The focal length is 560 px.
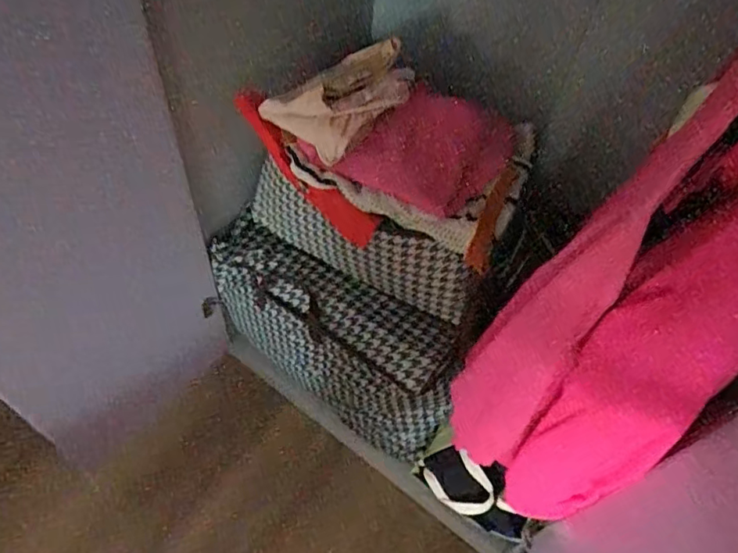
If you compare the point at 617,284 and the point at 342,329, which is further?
the point at 342,329

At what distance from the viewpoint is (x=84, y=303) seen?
3.322ft

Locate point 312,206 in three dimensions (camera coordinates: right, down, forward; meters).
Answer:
(-0.083, -0.102, 0.822)

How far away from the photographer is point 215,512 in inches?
48.27

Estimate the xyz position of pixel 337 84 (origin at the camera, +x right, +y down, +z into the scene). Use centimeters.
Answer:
(-4.2, -25.3, 74.2)

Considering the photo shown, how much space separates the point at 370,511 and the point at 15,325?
2.648 feet

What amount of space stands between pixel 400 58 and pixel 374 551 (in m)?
1.013

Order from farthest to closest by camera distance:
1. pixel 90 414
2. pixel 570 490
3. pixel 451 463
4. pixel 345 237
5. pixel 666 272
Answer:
1. pixel 90 414
2. pixel 451 463
3. pixel 345 237
4. pixel 570 490
5. pixel 666 272

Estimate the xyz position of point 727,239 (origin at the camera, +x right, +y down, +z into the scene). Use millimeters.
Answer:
(272, -28, 427)

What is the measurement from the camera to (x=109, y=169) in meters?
0.800

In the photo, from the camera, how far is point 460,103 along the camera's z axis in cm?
72.9

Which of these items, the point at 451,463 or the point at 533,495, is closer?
the point at 533,495

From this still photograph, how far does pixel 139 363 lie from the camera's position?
3.722 ft

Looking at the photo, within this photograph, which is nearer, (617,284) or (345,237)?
(617,284)

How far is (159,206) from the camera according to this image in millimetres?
902

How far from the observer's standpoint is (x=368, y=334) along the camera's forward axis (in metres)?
0.866

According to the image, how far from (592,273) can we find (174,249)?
73.7 centimetres

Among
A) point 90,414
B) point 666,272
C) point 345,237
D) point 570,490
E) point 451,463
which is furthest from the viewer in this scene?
point 90,414

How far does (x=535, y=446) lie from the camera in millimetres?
685

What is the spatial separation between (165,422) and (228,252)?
1.537ft

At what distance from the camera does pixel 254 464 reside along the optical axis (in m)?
1.258

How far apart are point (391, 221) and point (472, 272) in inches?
5.67

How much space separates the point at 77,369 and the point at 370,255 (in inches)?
26.16
